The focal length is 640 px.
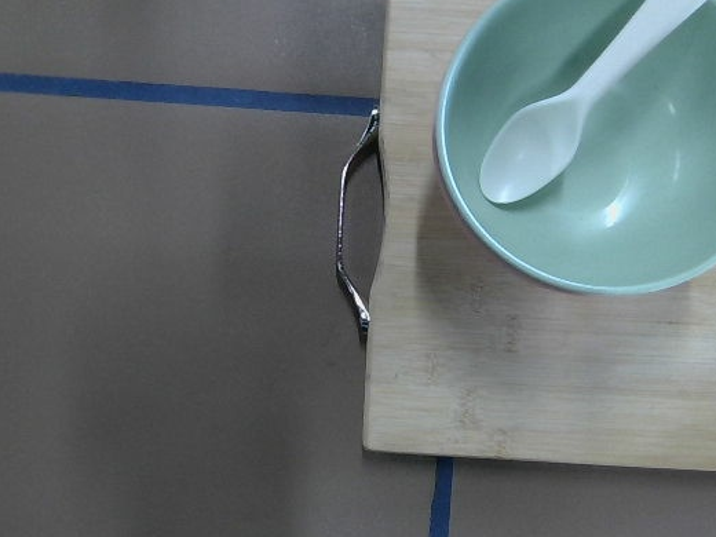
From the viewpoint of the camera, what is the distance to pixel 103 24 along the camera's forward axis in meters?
0.34

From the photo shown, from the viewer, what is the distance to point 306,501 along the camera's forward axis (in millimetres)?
328

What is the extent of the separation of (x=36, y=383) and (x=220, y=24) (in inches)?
8.45

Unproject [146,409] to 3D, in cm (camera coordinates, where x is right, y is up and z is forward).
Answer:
(-11.1, -7.4, 33.1)

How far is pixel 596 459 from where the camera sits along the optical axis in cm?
31.9

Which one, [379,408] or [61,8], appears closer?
[379,408]

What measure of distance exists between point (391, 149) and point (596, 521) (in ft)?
0.72

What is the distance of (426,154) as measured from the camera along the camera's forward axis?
328 millimetres

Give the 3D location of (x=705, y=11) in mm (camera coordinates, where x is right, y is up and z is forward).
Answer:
(142, 105, 264)

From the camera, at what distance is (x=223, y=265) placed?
1.103 feet

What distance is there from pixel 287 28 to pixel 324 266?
0.13 m

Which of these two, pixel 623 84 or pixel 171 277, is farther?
pixel 171 277

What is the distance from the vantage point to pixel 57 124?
0.34m

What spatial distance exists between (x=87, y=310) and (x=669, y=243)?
285mm

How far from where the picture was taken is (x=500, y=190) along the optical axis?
300 millimetres

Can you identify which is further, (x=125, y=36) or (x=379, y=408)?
(x=125, y=36)

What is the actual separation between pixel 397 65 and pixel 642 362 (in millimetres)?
196

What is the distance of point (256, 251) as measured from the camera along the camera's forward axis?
0.34 meters

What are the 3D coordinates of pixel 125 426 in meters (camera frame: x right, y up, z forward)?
(-0.121, -0.083, 0.330)

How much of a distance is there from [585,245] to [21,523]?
1.039 ft

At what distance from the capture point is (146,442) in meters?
0.33
